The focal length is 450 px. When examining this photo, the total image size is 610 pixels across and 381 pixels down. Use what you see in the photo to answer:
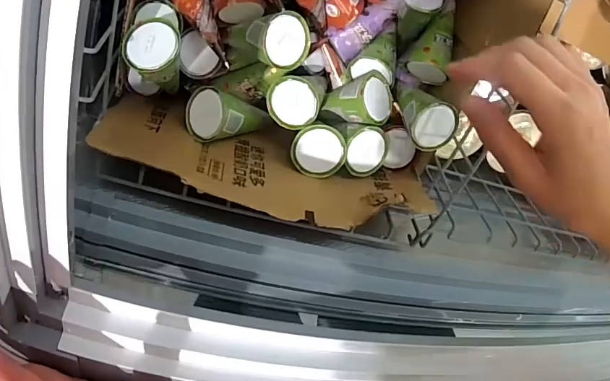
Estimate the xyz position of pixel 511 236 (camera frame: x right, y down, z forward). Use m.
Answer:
(0.267, 0.066, 0.535)

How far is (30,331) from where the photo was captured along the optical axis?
8.06 inches

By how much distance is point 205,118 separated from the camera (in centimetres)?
46.3

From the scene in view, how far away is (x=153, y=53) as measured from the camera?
1.302 feet

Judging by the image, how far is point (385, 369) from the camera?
0.265 m

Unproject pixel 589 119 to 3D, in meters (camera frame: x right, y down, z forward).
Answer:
(0.143, -0.031, 0.189)

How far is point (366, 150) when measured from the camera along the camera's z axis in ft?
1.672

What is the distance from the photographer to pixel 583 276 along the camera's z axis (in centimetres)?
58.7

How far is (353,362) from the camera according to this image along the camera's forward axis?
0.854 ft

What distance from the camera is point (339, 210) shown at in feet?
1.523

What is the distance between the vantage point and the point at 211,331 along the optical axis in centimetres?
23.9
